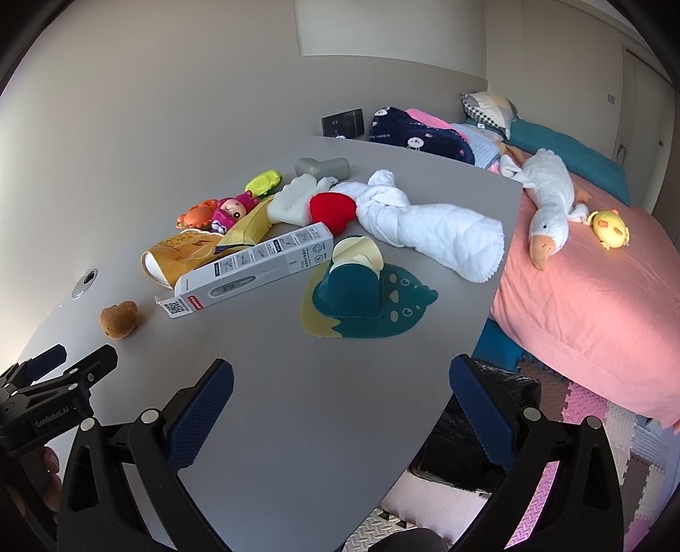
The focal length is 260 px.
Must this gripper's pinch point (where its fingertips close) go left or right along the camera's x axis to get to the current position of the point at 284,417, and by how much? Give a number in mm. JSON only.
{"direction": "left", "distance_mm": 36}

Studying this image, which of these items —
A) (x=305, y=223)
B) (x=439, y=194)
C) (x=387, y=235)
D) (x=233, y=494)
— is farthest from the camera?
(x=439, y=194)

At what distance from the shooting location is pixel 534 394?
1.860 feet

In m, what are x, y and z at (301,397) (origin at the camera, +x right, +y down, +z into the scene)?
(-0.025, 0.070, 0.154)

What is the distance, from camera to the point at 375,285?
173 mm

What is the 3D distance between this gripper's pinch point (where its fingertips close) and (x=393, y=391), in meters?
0.049

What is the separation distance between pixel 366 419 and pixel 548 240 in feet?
2.519

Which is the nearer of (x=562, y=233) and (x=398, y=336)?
(x=398, y=336)

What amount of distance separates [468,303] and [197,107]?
1.681ft

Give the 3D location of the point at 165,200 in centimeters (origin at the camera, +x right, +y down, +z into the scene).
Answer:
(-31.4, -15.5, 37.3)

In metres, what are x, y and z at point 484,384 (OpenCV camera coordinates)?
(0.051, 0.035, 0.079)

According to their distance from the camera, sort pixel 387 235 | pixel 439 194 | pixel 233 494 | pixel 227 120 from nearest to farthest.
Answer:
pixel 233 494
pixel 387 235
pixel 439 194
pixel 227 120

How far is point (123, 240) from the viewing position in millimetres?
330

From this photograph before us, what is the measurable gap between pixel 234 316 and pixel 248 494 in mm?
138

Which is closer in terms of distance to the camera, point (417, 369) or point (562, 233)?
point (417, 369)

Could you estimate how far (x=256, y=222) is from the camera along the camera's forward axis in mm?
247

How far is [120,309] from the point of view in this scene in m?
0.183

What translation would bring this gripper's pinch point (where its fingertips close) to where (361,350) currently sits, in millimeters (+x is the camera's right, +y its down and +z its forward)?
(13, 7, 45)

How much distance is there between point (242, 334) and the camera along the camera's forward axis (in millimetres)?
190

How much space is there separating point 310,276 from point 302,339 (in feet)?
0.208

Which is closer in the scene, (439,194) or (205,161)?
(439,194)

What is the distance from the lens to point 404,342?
0.175 meters

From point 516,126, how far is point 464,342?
1.952 meters

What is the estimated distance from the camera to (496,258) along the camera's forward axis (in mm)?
170

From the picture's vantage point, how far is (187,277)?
0.659ft

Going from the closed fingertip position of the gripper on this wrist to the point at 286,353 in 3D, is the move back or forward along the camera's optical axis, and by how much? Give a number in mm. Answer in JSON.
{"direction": "forward", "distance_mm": 47}

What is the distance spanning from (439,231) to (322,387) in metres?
0.148
